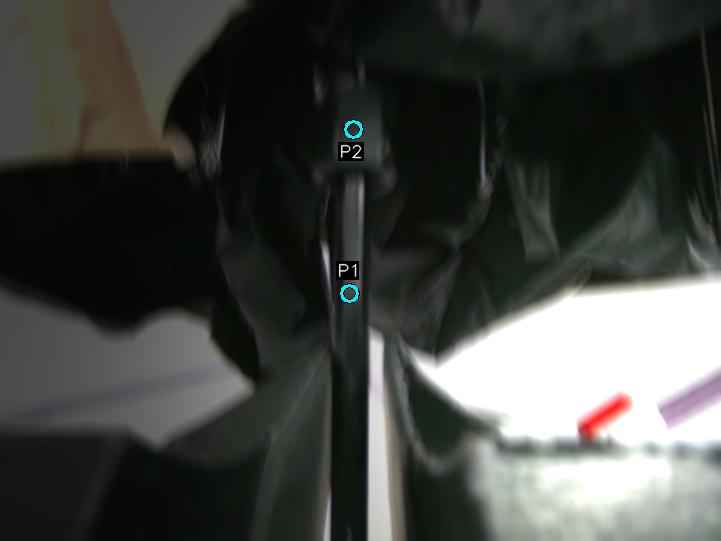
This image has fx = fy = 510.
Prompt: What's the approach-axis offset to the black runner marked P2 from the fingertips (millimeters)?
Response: 19 mm

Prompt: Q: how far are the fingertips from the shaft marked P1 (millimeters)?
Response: 30 mm

